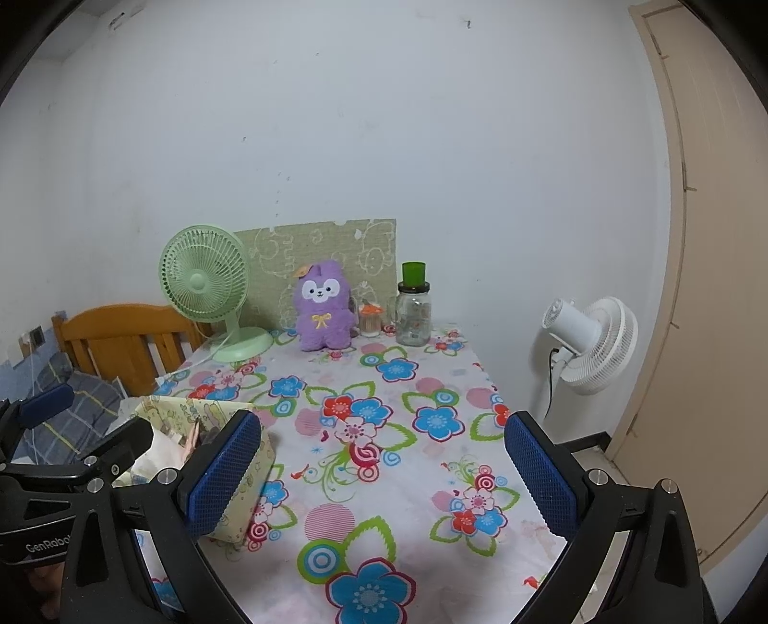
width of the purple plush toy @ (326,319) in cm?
~12.9 centimeters
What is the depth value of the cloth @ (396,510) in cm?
~29.8 centimeters
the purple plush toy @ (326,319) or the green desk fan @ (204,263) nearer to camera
the green desk fan
